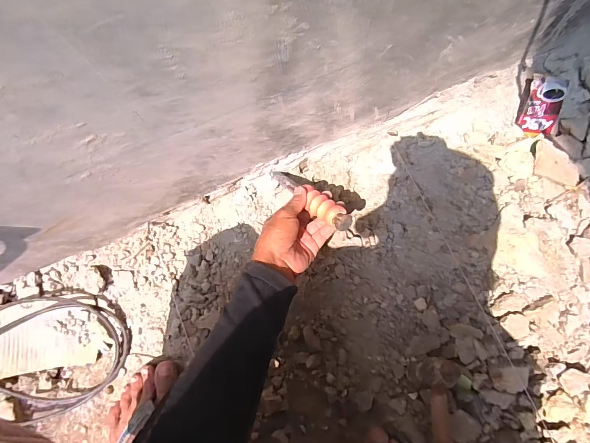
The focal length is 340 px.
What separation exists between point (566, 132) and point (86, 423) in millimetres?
970

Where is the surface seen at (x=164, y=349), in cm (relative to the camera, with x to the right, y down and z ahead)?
(-22.0, 21.7, 58.3)

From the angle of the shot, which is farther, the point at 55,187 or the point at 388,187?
the point at 388,187

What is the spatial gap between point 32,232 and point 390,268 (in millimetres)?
556

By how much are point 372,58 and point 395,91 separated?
0.11 m

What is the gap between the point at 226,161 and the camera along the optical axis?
504 millimetres

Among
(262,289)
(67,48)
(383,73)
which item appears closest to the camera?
(67,48)

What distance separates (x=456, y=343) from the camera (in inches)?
22.12

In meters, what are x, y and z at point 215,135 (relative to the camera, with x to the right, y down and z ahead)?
(-0.099, -0.108, 0.430)

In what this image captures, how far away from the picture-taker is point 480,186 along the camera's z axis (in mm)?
598

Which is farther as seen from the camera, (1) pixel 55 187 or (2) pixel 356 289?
(2) pixel 356 289

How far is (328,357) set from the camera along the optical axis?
22.50 inches

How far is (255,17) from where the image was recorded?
285 mm

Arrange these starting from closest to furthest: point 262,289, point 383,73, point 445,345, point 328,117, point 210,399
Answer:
point 210,399, point 262,289, point 383,73, point 328,117, point 445,345

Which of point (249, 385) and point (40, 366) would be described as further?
point (40, 366)

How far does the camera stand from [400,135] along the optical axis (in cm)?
61.8

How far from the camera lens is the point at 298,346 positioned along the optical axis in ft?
1.83

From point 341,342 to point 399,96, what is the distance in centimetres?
41.3

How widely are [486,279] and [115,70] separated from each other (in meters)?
0.60

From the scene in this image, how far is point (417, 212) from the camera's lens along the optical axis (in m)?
0.61

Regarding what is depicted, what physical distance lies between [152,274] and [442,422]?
0.52 meters

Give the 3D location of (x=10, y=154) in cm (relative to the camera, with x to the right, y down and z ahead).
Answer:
(-27.1, -6.4, 33.4)

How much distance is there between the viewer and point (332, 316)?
587mm
